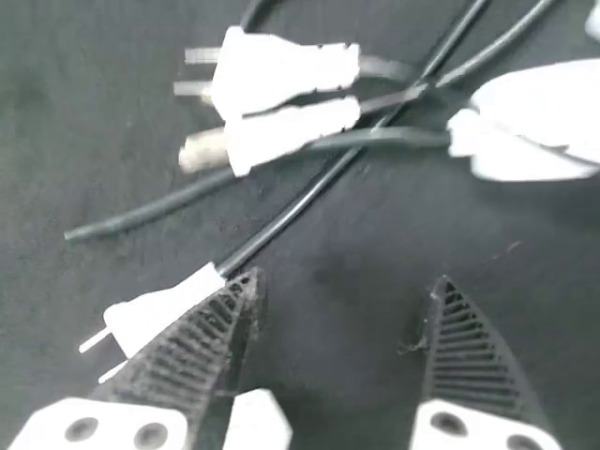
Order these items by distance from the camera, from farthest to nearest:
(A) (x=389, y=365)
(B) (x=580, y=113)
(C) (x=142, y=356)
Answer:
(A) (x=389, y=365)
(B) (x=580, y=113)
(C) (x=142, y=356)

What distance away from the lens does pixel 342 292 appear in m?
0.143

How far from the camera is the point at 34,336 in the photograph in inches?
6.21

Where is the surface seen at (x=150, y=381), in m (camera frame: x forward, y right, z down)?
(0.084, -0.028, 0.032)

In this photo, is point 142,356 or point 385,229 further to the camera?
point 385,229

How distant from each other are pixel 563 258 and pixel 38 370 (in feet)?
0.620

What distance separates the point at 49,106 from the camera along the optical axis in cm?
14.0

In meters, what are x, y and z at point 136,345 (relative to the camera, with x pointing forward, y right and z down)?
(0.154, -0.057, 0.046)

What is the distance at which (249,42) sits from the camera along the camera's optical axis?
128 mm

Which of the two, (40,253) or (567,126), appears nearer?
(567,126)

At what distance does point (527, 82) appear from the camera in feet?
0.412

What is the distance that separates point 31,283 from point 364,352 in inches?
4.75

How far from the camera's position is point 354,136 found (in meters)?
0.133

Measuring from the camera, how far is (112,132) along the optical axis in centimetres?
13.9

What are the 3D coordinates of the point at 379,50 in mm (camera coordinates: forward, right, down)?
(128, 25, -50)

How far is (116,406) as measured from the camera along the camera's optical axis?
7.6 centimetres

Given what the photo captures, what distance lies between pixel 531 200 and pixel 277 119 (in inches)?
3.24

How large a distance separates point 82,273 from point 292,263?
0.243 feet

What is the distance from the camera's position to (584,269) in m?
0.136

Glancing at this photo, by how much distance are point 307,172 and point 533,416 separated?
87 mm

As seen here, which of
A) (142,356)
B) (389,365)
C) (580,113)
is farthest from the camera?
(389,365)

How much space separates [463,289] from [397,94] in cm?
6.6

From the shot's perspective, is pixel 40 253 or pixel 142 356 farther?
pixel 40 253
